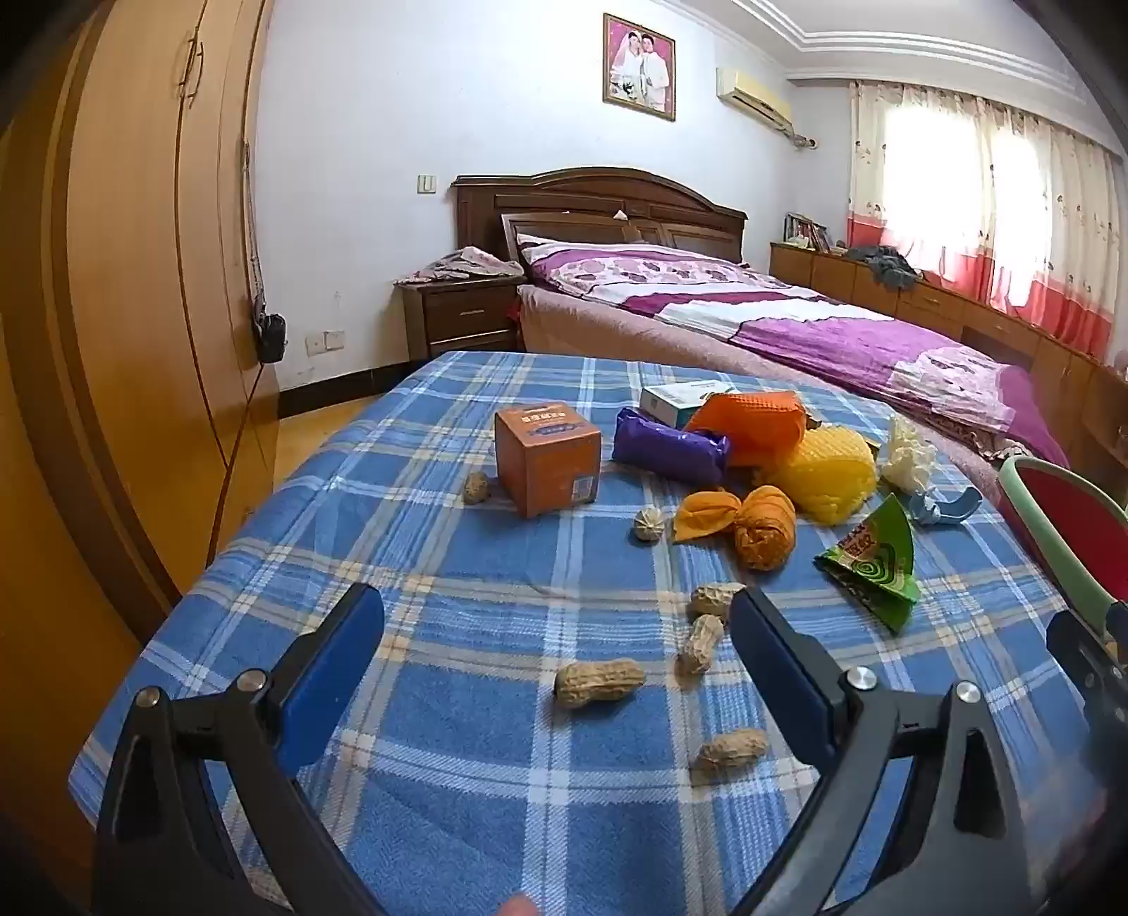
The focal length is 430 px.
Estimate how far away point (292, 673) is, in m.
0.066
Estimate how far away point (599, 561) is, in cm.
20.5
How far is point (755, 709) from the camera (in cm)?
13.2
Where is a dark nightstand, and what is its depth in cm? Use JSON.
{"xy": [452, 313], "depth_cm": 159.3}
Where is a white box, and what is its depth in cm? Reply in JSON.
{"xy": [675, 402], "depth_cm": 32.8}
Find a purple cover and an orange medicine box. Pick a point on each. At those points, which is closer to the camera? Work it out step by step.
Purple cover: pixel (648, 443), depth ≈ 26.0 cm
Orange medicine box: pixel (546, 447), depth ≈ 21.6 cm
Depths: 21.6 < 26.0
Closer: orange medicine box
